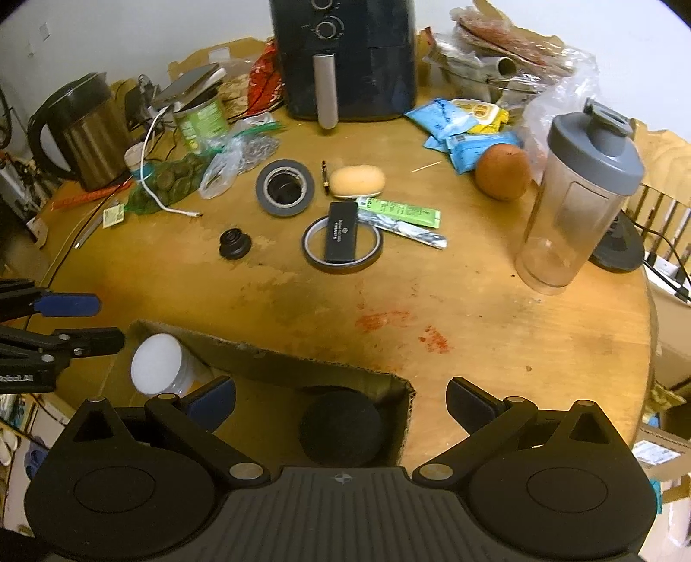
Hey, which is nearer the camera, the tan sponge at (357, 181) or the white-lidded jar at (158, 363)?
The white-lidded jar
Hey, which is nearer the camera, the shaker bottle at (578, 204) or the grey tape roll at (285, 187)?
The shaker bottle
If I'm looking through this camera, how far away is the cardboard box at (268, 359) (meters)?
About 0.23 meters
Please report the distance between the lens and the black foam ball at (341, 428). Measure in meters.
About 0.21 meters
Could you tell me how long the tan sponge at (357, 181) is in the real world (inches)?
About 3 inches
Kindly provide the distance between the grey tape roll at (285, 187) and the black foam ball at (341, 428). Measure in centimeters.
About 30 centimeters
